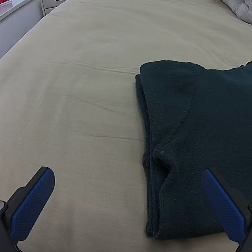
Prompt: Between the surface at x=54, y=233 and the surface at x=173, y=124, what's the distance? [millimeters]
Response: Roughly 171 mm.

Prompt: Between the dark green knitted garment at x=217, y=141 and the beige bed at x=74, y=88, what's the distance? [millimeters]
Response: Roughly 212 mm.

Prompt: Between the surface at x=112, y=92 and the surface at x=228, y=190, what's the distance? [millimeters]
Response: Roughly 210 mm.

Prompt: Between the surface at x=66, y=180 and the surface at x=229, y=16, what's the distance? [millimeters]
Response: Roughly 789 mm.

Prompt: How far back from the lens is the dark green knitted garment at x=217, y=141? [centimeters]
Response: Depth: 17.6 cm.

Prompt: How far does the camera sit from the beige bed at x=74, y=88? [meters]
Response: I'd estimate 0.263 m.

